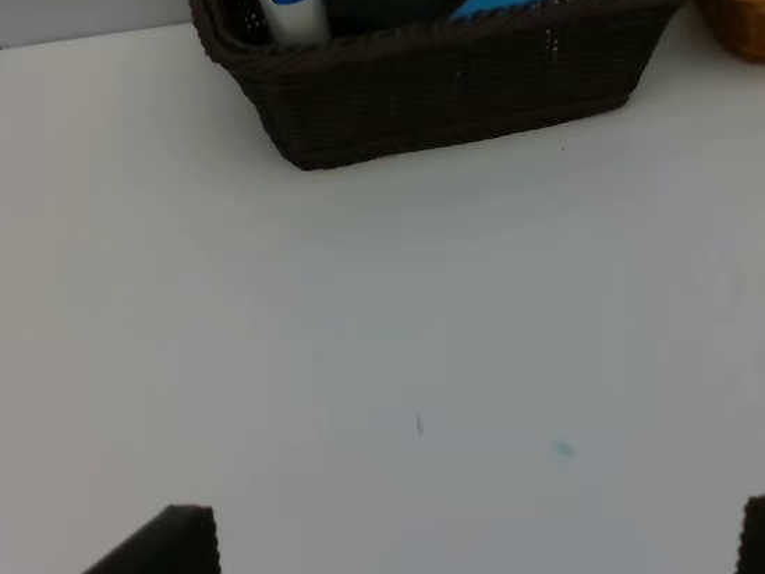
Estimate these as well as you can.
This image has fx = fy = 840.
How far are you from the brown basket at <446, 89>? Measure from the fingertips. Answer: About 40 centimetres
